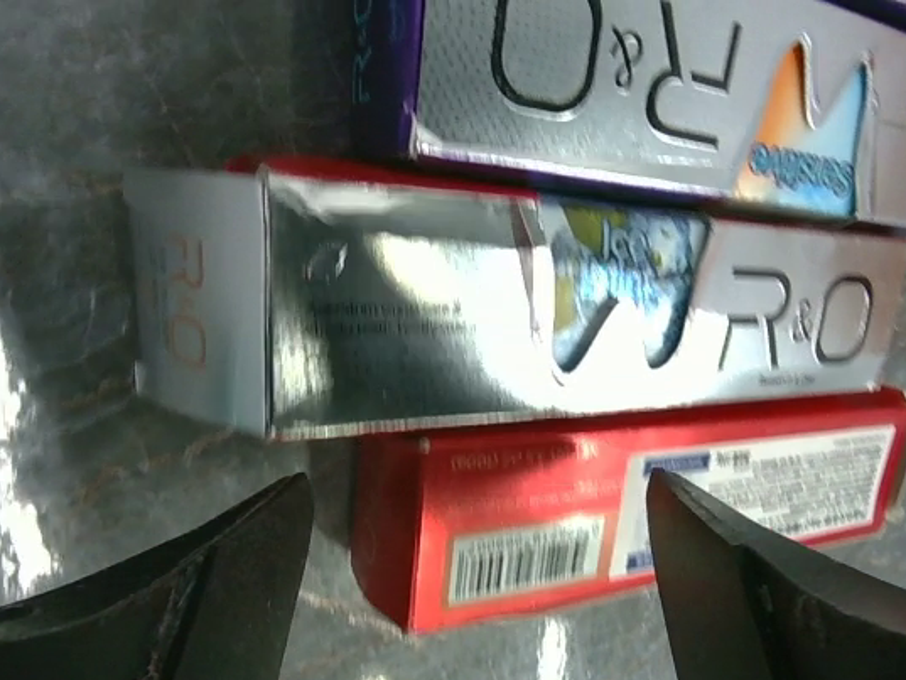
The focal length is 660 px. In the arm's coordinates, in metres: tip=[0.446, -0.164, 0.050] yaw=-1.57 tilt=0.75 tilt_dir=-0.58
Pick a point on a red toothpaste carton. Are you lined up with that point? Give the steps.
Red toothpaste carton: pixel (500, 522)
Going straight down, the gripper lands at: (478, 490)
Error right in the image ≈ 0.005 m
Error up in the image ≈ -0.008 m
Image right, in the arm's axes = (cos(yaw), sin(yaw)) = (cos(-1.57), sin(-1.57)) = (0.001, -1.000)
Image up, in the arm's axes = (-sin(yaw), cos(yaw)) = (1.000, 0.001)
Move = error right × image right + error up × image up = 0.005 × (0.001, -1.000) + (-0.008) × (1.000, 0.001) = (-0.008, -0.005) m
Goal = tip + move = (0.446, -0.164) + (-0.008, -0.005) = (0.438, -0.169) m
Length of the move = √((-0.008)² + (-0.005)²) = 0.009 m
Lined up (within 0.02 m)? 0.009 < 0.02, so yes
